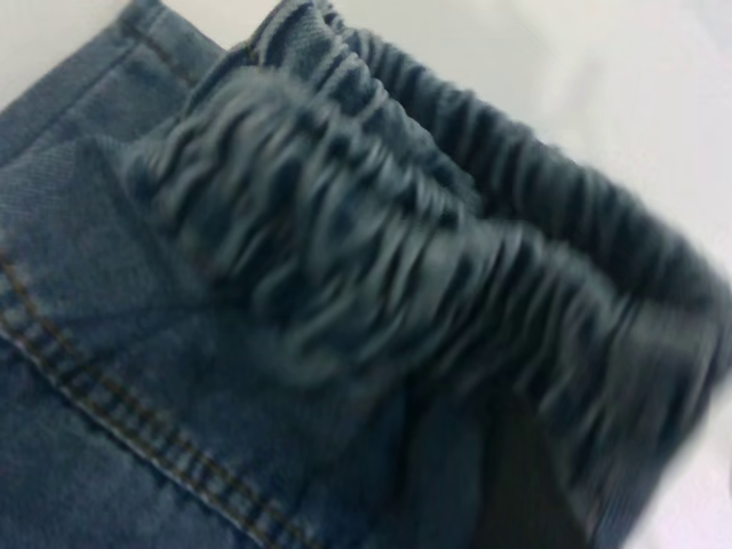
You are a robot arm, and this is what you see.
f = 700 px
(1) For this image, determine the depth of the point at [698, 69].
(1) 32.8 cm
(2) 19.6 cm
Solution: (1) 32.8 cm
